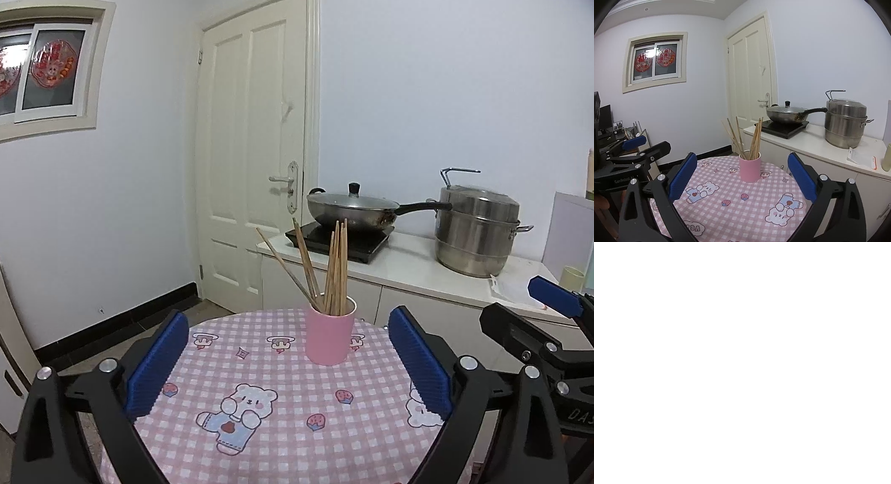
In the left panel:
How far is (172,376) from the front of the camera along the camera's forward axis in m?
0.357

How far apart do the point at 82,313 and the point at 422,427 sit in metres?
1.715

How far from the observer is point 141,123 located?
127.2cm

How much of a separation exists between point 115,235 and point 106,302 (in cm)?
42.9

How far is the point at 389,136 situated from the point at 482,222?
56.7 cm

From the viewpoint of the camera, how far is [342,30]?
2.975 feet

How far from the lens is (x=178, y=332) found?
0.098m

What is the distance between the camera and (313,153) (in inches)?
45.30

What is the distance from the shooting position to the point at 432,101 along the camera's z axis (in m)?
0.829

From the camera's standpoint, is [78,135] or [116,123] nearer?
[78,135]

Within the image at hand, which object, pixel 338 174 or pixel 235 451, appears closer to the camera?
pixel 235 451

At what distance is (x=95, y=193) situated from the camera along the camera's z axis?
1.128 metres

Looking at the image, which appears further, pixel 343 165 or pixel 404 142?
pixel 343 165

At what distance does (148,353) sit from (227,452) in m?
0.285

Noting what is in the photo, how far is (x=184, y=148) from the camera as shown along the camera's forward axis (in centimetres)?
158.6

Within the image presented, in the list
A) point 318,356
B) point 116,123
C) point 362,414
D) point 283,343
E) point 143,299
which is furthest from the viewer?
point 143,299

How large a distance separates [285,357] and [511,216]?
0.676 meters

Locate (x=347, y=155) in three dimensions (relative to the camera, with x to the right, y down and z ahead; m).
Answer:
(0.224, -0.376, 1.078)

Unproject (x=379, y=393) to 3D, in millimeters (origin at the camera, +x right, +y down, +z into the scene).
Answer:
(134, 241, 350)

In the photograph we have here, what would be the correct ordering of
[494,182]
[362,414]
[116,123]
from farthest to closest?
[116,123], [494,182], [362,414]

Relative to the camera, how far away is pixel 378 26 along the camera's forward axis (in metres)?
0.822

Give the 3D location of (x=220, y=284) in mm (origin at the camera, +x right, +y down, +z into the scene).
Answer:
(-532, 293, 1746)

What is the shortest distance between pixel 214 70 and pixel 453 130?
1413 mm
